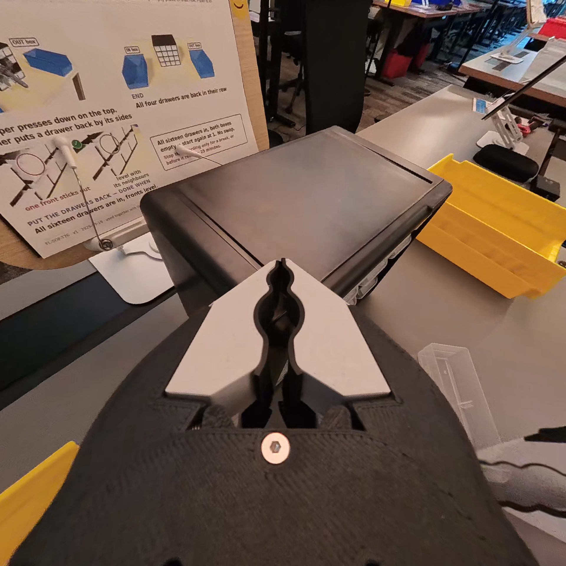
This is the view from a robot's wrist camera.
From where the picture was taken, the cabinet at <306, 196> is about 20.5 cm away.
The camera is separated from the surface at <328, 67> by 81.9 cm.
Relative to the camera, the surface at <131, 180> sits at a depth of 25.0 cm.
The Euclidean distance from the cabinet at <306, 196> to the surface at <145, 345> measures 28.9 cm.
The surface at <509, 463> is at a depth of 24.3 cm.
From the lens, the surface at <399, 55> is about 344.5 cm away.
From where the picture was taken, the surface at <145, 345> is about 32.5 cm away.
